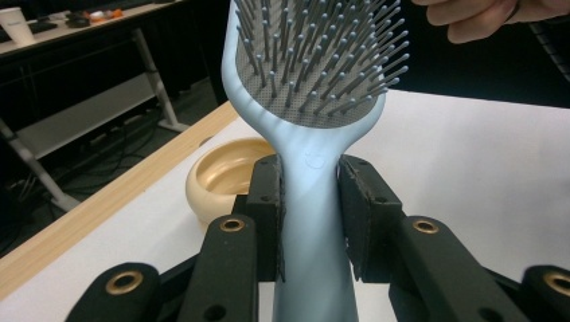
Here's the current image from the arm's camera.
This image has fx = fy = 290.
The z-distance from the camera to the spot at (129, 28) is 106 cm.
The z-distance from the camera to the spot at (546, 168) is 35 cm.
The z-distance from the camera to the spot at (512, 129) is 41 cm.
